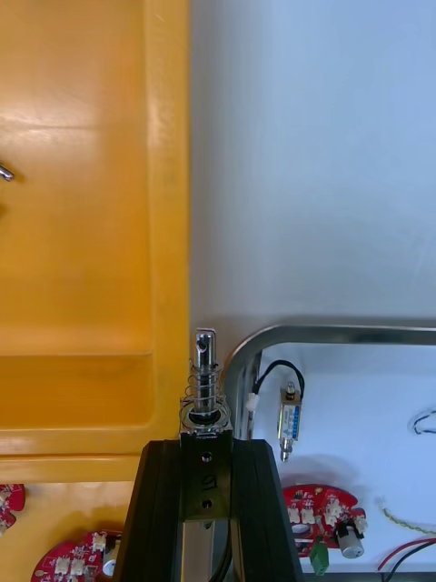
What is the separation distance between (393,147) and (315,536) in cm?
28.4

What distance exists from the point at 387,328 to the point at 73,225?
19.1 cm

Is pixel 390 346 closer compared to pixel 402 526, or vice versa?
pixel 390 346

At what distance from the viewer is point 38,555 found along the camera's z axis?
26.5 centimetres

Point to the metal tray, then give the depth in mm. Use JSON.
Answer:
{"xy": [345, 335], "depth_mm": 204}

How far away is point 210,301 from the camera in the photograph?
0.738ft

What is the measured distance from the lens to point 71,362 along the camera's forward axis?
221 mm

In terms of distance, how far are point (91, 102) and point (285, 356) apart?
190mm

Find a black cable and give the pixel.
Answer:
(269, 368)

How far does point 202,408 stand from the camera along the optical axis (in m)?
0.097

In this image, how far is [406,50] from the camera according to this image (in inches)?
7.66

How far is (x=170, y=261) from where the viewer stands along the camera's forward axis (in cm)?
14.9

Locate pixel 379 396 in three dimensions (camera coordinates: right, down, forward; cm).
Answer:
(11.9, 8.0, 24.9)

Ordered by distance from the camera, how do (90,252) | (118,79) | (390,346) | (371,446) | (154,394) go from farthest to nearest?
(371,446) → (390,346) → (90,252) → (118,79) → (154,394)

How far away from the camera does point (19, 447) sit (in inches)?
6.67

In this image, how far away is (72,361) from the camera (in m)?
0.222

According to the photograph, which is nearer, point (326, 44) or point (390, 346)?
point (326, 44)

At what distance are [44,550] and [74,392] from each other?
0.544ft

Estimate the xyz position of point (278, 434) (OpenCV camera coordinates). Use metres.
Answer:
(0.046, 0.102, 0.238)
